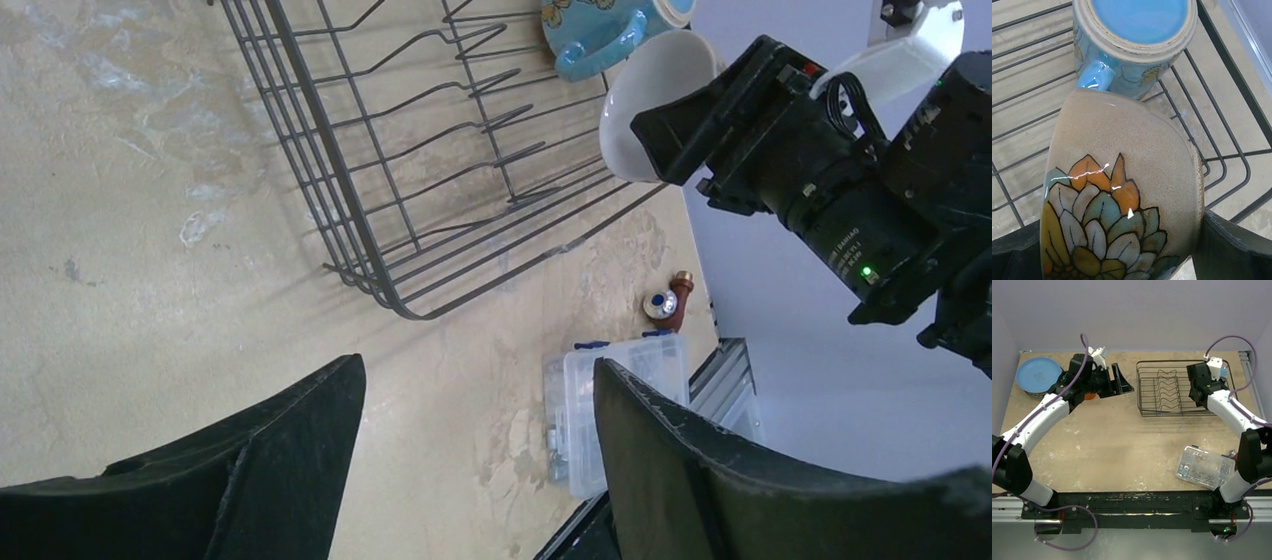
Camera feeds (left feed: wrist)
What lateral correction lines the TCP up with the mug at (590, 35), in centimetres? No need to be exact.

9 right

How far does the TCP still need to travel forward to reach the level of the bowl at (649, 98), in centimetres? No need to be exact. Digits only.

28

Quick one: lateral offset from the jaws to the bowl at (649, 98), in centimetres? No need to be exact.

12 right

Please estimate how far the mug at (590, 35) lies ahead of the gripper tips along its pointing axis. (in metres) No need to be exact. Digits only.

0.38

